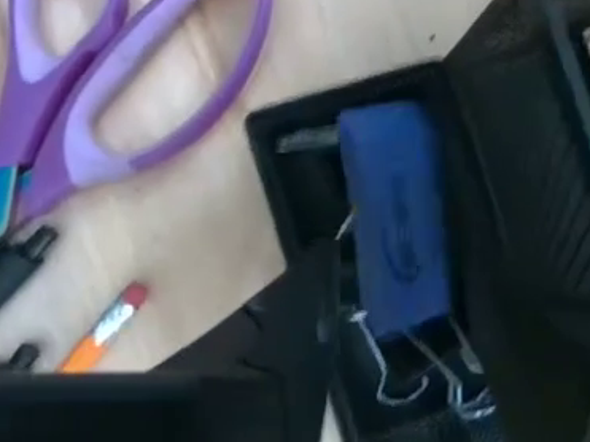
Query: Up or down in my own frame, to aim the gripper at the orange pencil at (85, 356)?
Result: Move the gripper down.
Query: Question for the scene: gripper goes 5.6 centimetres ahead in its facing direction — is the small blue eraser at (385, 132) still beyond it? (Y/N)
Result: N
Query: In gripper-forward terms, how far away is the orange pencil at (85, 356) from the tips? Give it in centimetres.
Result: About 3.4 centimetres along the axis.
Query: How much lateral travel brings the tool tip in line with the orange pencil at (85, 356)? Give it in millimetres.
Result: Around 97 millimetres to the left.
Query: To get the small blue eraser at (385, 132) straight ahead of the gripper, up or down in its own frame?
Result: Move up.
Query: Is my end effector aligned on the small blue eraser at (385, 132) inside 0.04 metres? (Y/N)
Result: Y
